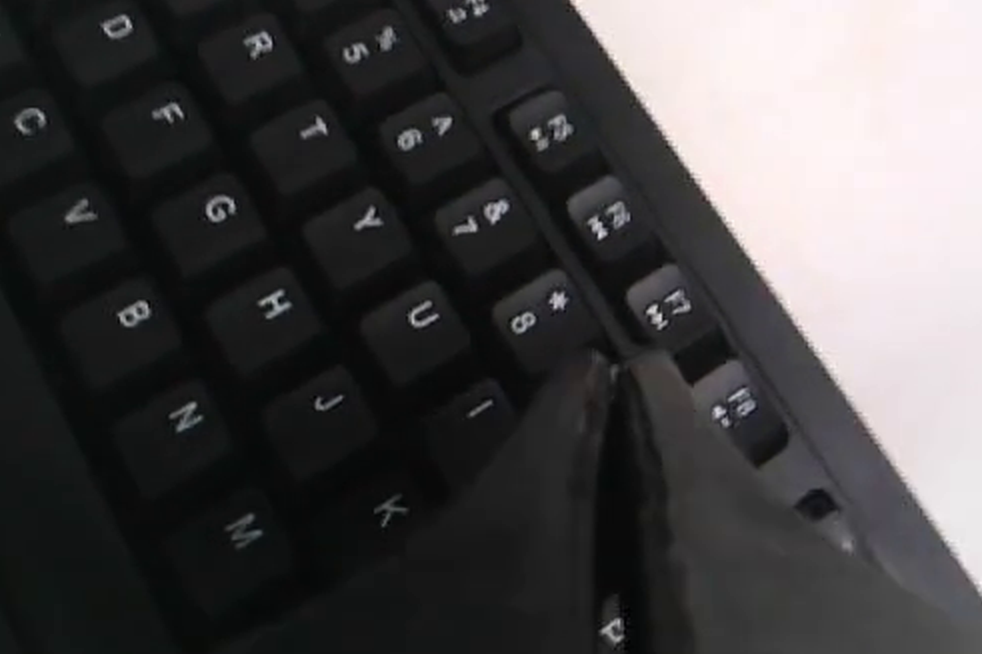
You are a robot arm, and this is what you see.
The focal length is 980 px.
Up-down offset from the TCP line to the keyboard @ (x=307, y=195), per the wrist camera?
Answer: Up: 1.5 cm
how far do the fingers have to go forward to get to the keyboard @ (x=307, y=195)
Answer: Around 5.6 cm
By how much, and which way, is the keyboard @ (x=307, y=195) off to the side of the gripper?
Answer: Left: 5.0 cm
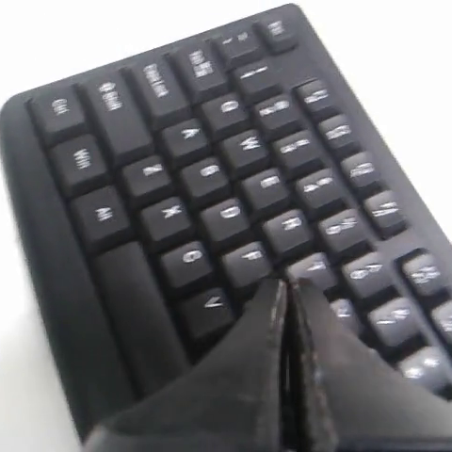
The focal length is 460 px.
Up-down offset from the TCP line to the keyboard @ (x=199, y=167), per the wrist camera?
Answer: Up: 2.6 cm
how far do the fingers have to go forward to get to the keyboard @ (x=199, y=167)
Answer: Around 7.1 cm
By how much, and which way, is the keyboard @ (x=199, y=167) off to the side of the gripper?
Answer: Left: 3.2 cm
